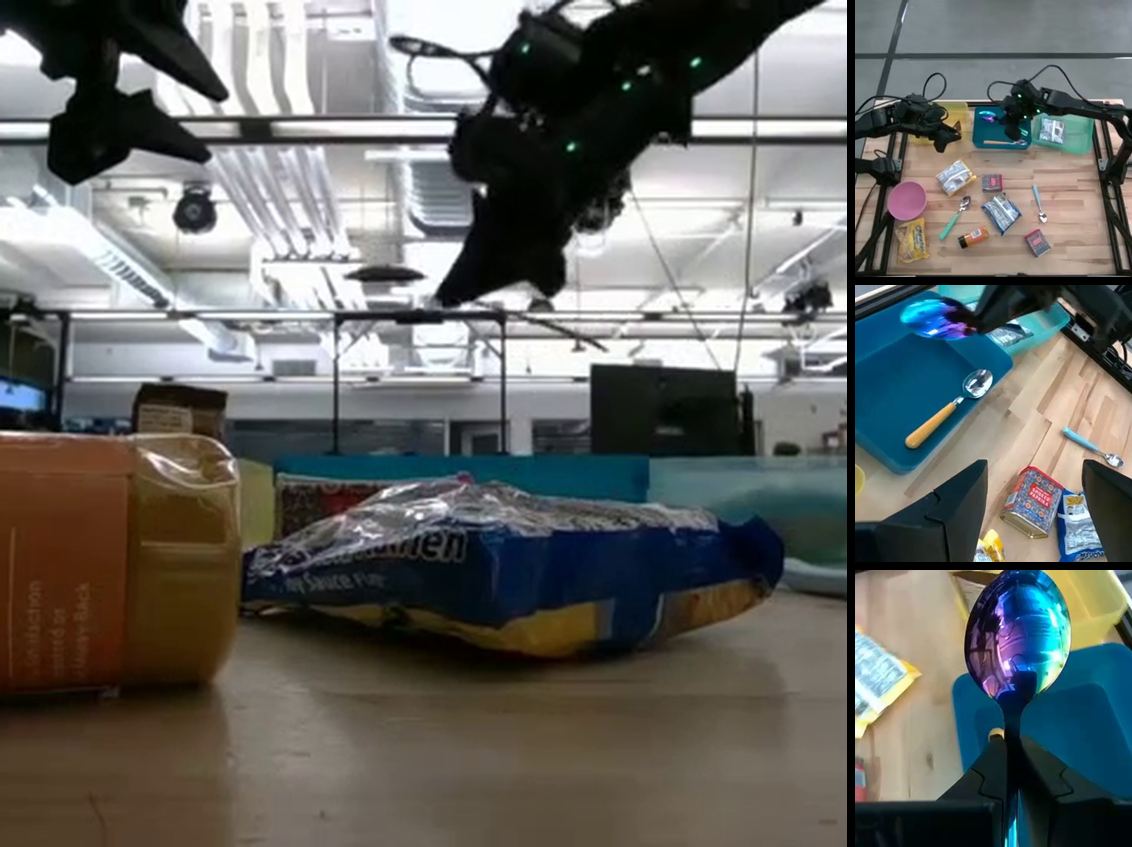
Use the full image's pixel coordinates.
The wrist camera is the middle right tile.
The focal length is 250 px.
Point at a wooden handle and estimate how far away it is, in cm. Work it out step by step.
Position in the image: (945, 410)
Opposite edges: (907, 447), (951, 402)
Span in pixels = √((951 − 907)² + (447 − 402)²) = 63 px
Real span ≈ 9.6 cm
Distance from the camera = focal length × real span ÷ span in pixels = 250 × 9.6 ÷ 63 = 38.1 cm
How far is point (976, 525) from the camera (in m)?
0.084
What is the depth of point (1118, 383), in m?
0.677
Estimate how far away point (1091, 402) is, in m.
0.584
